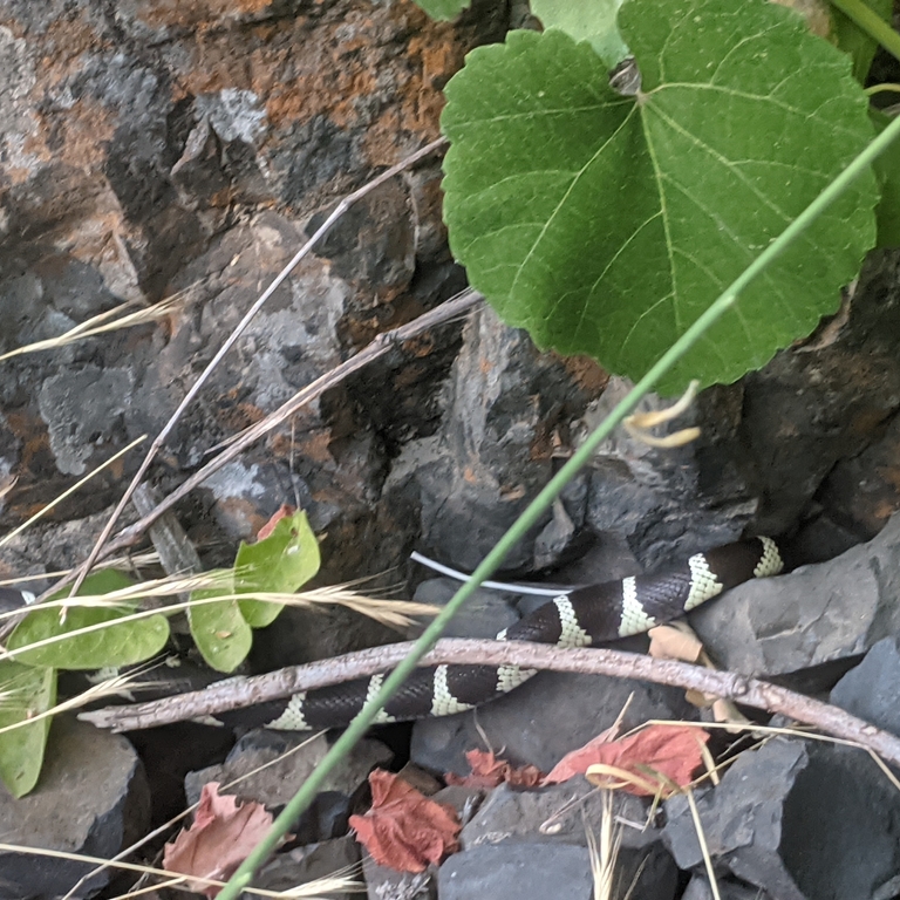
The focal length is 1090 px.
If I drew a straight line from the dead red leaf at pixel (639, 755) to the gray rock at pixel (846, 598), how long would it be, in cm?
Approx. 10.8cm

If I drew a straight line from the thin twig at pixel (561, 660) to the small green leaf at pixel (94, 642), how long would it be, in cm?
Approx. 18.9cm

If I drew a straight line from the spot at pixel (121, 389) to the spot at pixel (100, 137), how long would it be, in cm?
Approx. 10.5cm

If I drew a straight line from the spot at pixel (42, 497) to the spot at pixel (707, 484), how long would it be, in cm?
Approx. 28.4cm

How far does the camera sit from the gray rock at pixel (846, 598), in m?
Approx. 0.446m

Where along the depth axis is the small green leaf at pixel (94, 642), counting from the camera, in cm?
Approx. 44.4cm

